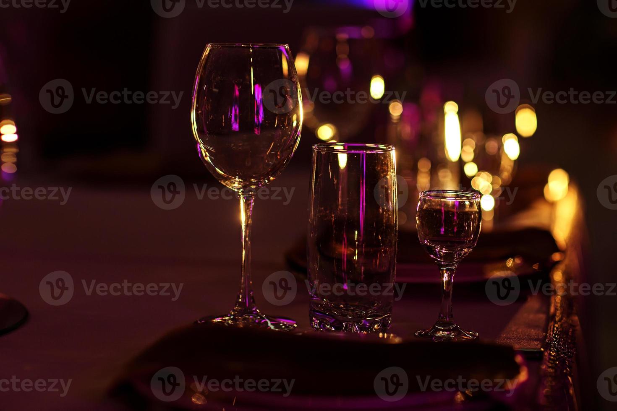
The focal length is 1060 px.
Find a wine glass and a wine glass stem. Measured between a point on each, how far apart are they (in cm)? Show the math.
Wine glass: pixel (247, 139), depth ≈ 80.3 cm
Wine glass stem: pixel (246, 255), depth ≈ 82.4 cm
Offset across the image ≈ 8.9 cm
Depth offset = 82.4 − 80.3 = 2.1 cm
Distance = √(offset across the image² + depth offset²) = √(8.9² + 2.1²) = 9.1 cm
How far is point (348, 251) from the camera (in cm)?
77.4
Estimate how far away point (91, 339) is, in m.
0.768
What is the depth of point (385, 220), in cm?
78.1
